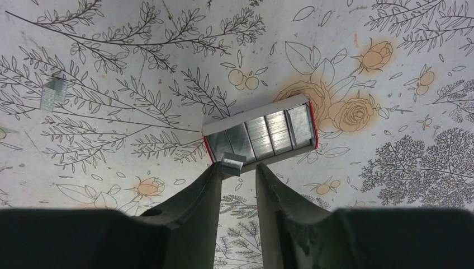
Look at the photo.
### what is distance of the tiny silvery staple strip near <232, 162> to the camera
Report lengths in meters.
about 0.149 m

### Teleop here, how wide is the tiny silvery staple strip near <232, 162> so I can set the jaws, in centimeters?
about 1.3 cm

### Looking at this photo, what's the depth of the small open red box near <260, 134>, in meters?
about 0.156 m

